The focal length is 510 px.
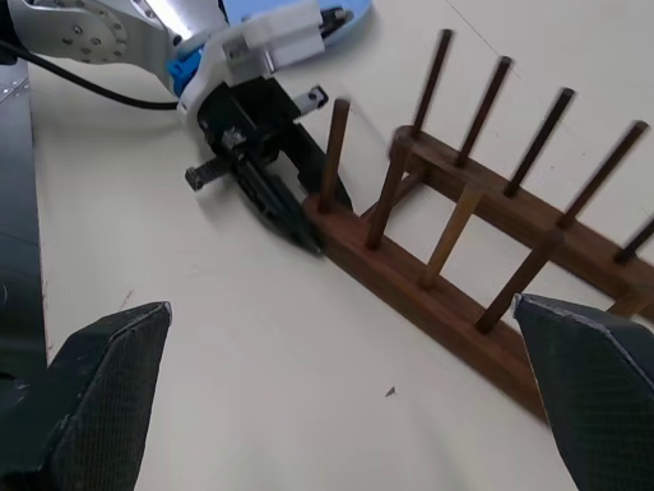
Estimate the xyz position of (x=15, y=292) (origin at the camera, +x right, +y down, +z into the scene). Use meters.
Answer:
(-0.266, 0.040, 0.413)

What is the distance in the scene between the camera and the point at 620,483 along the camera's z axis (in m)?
0.073

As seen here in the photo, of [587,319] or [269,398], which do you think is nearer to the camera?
[587,319]

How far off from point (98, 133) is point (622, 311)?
0.335 m

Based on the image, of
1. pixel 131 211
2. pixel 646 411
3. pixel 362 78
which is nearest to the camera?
pixel 646 411

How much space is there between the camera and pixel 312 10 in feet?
0.868

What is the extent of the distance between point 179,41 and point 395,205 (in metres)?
0.163

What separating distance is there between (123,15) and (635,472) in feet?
0.997

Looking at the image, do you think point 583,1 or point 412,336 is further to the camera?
point 583,1

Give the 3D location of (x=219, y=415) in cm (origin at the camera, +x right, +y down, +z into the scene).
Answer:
(-5.2, 8.2, 23.9)

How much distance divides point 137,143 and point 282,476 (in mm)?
230

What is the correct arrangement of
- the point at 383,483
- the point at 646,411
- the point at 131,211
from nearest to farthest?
1. the point at 646,411
2. the point at 383,483
3. the point at 131,211

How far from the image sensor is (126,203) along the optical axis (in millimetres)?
305

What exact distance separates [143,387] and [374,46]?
392 mm

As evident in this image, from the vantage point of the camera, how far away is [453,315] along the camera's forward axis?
265 millimetres

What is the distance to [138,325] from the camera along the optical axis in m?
0.084

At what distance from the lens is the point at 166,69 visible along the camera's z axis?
296mm

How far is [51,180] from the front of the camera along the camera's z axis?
311 mm

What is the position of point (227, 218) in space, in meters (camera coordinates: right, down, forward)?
(-0.061, -0.016, 0.306)

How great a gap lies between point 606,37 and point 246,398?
1.458 feet

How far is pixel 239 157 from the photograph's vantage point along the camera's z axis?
28.5 centimetres

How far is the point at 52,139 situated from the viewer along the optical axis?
33.0cm
